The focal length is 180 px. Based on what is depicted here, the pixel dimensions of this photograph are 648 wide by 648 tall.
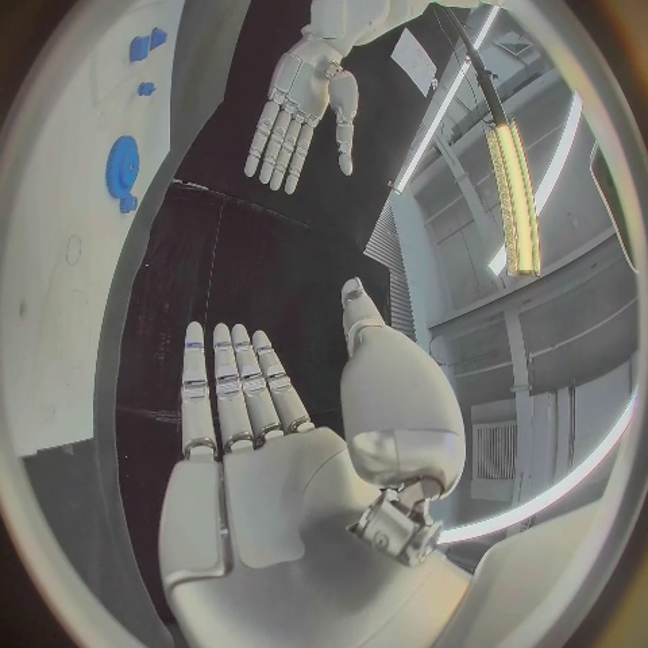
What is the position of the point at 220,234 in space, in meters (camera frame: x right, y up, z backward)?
(-0.450, 0.331, -0.736)

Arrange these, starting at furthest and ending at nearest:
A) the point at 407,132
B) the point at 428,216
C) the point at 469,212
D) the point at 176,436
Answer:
the point at 428,216
the point at 469,212
the point at 407,132
the point at 176,436

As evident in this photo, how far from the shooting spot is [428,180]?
2433mm

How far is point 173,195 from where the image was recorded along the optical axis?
1.936 feet

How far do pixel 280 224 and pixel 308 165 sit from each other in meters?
0.294

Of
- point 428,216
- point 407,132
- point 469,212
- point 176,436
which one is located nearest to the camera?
point 176,436

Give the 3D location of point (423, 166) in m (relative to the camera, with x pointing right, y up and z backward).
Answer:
(1.843, 2.193, -2.418)

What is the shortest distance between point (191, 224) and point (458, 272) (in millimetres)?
3159

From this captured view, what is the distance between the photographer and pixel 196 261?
0.660 metres

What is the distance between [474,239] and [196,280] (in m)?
3.188

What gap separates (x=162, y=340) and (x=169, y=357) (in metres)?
0.057

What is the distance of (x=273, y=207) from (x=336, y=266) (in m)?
0.456

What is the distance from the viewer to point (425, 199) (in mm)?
2601

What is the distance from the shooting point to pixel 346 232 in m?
1.120

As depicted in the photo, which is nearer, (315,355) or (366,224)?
(315,355)

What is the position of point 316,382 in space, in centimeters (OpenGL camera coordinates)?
(-0.6, -23.2, -86.4)

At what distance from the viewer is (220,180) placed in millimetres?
707

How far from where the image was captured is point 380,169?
2.915 ft

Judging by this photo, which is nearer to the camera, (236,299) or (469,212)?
(236,299)

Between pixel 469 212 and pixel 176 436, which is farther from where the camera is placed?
pixel 469 212

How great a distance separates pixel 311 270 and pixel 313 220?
26.3cm

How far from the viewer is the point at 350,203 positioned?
0.993 metres

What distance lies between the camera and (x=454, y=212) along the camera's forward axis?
86.98 inches
